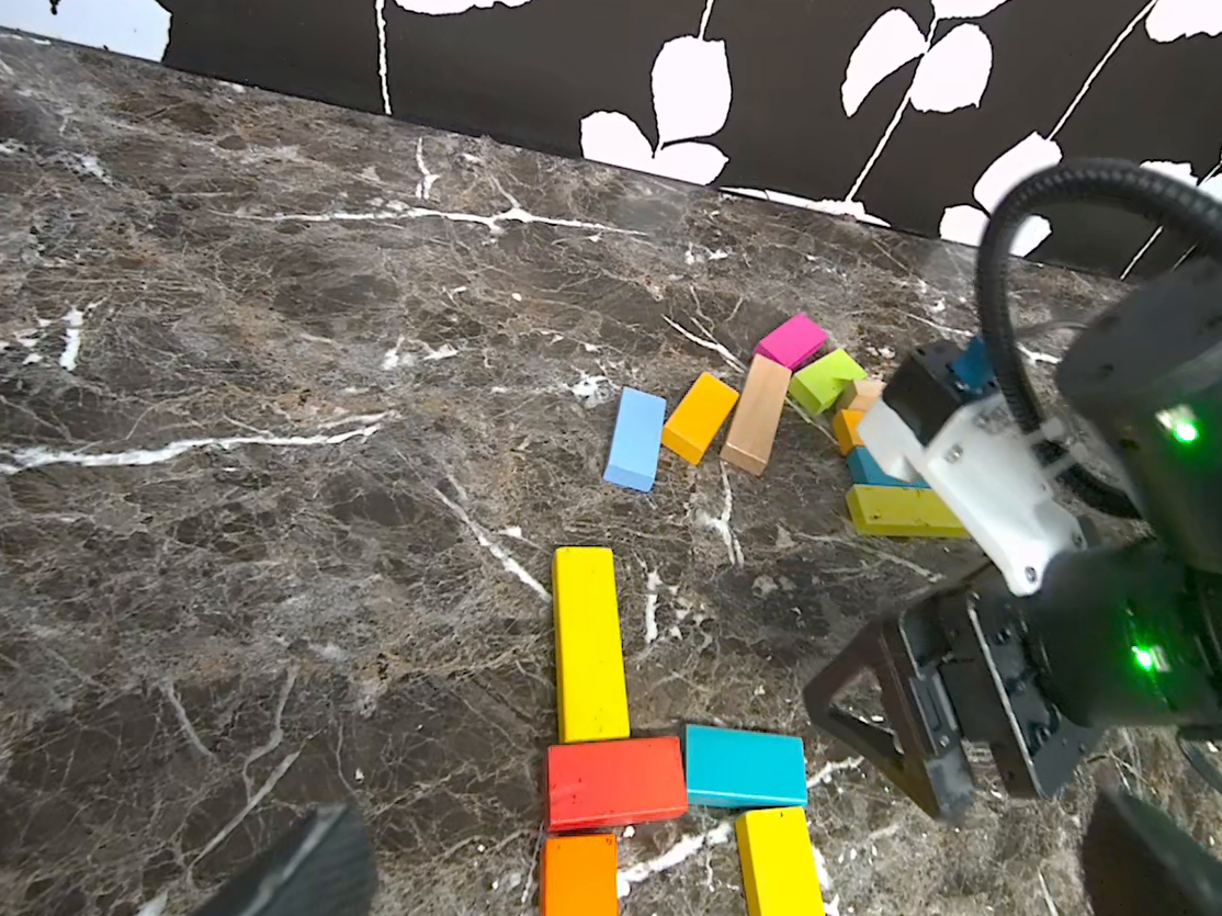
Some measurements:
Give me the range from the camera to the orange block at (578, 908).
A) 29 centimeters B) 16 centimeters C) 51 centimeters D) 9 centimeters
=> A
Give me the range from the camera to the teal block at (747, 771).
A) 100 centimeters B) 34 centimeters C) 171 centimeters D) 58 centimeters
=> B
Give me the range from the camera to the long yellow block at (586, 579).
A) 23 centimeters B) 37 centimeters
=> B
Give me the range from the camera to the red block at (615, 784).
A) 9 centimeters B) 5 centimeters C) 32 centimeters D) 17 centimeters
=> C
